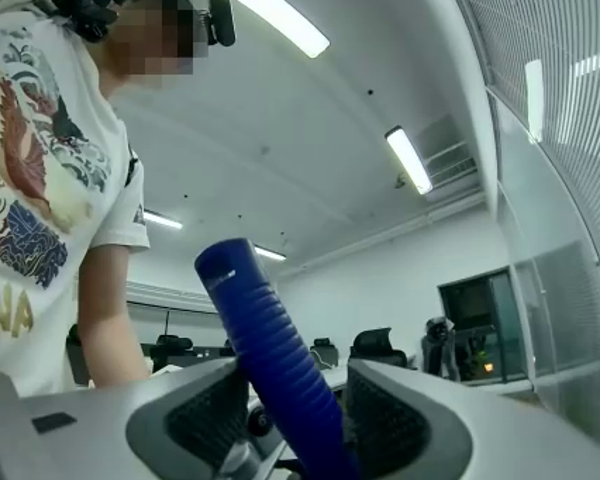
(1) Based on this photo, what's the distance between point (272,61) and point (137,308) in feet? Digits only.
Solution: 15.7
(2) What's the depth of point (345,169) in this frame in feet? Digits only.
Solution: 10.9
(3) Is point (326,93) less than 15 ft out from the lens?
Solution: yes
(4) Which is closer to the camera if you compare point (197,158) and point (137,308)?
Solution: point (197,158)
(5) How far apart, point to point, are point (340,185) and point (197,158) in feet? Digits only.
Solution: 7.6
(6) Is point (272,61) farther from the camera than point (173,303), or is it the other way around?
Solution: point (173,303)
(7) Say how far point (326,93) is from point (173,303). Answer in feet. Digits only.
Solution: 15.3
